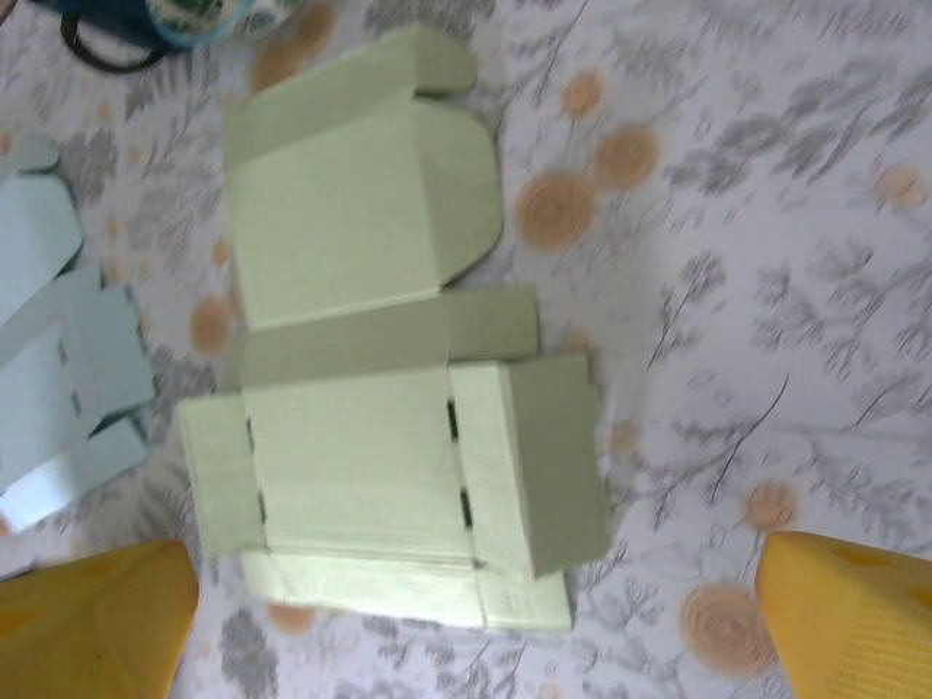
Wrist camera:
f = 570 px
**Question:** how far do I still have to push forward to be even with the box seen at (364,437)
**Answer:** 19.1 cm.

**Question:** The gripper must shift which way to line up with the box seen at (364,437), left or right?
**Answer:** Left.

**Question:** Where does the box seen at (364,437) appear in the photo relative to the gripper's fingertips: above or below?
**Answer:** Above.

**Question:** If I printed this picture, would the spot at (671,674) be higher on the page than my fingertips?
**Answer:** No.

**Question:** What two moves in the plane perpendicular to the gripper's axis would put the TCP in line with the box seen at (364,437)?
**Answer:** 5.7 cm left, then 10.3 cm down.

